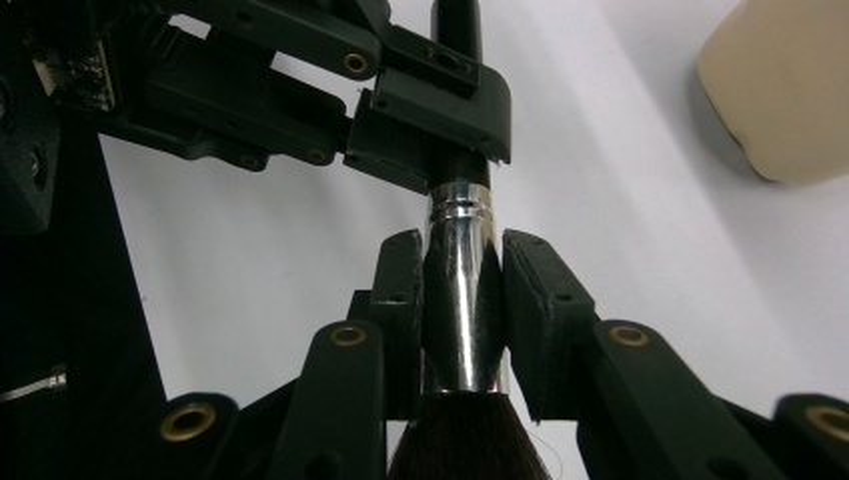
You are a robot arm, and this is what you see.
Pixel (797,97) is five centimetres above the table.
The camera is twenty-one centimetres above the table.
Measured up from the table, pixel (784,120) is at four centimetres.
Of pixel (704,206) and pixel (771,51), pixel (771,51) is higher.
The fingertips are nine centimetres off the table.
